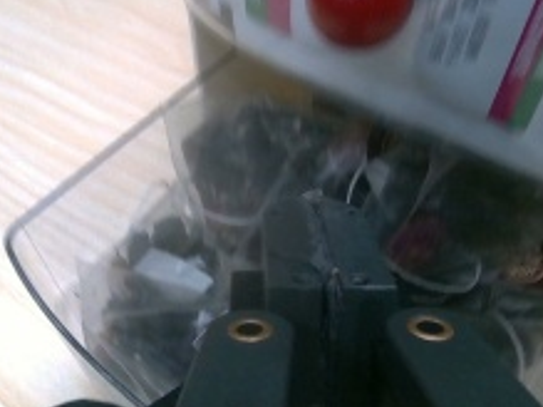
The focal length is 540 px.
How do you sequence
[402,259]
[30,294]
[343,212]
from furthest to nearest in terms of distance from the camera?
[30,294] → [402,259] → [343,212]

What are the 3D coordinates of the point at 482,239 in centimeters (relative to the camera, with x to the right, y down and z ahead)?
(5.5, 0.9, 14.3)

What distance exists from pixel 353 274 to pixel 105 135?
0.203m

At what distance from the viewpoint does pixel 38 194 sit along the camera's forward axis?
23.7cm

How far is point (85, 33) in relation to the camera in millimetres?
313

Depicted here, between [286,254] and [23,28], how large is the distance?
29.1cm

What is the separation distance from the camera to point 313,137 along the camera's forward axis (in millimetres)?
160

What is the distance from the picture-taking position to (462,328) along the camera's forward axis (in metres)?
0.074

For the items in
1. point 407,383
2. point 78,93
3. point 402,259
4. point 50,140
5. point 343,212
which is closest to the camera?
point 407,383

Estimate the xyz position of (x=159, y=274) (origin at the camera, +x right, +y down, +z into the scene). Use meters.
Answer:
(-0.030, 0.019, 0.142)

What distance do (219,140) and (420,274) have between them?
0.069 metres

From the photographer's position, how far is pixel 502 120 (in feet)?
0.325

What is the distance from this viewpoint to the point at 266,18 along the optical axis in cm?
11.6

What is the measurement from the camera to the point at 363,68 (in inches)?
4.23

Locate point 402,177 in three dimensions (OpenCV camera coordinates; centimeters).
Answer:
(3.5, -0.7, 14.7)

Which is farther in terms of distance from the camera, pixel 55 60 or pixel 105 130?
pixel 55 60

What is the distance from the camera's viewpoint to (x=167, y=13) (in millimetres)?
326

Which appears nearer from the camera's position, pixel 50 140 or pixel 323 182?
pixel 323 182

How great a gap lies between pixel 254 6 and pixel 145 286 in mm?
74

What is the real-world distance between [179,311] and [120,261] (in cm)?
2.1

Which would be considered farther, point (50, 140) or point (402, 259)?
point (50, 140)

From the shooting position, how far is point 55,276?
0.131 metres

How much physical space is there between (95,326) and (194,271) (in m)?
0.029
